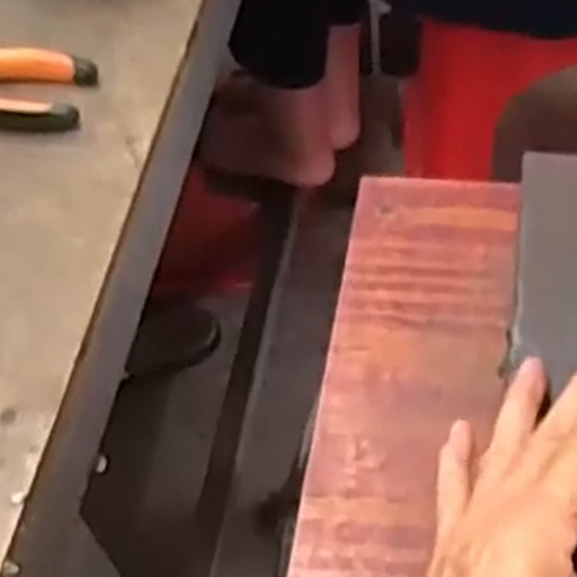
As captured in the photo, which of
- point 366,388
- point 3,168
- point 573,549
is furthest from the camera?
point 3,168

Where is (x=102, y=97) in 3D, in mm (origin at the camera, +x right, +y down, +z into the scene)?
(-111, -114, 627)

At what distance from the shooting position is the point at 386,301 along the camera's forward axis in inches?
22.22

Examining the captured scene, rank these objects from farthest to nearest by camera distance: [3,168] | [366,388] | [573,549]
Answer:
[3,168]
[366,388]
[573,549]

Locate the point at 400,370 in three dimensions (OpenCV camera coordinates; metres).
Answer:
(0.058, 0.043, 0.541)

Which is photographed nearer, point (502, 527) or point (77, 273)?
point (502, 527)

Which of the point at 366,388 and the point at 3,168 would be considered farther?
the point at 3,168

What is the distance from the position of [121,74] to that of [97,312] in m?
0.17

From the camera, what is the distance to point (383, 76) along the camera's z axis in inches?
60.73

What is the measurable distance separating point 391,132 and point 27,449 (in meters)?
1.08

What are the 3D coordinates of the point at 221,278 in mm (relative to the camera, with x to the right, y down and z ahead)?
(-84, -13, 1314)

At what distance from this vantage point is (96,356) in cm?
54.5

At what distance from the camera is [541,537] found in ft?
1.12

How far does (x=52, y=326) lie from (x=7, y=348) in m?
0.03

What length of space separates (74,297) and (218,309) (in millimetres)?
778

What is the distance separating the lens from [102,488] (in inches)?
47.01

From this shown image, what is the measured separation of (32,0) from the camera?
27.02 inches

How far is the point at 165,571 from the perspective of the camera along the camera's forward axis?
1.03 meters

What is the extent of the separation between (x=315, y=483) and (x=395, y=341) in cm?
9.3

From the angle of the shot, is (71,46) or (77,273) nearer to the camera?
(77,273)

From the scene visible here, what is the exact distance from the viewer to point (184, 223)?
4.215 ft

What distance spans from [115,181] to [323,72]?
701mm

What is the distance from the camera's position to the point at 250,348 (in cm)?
117.5
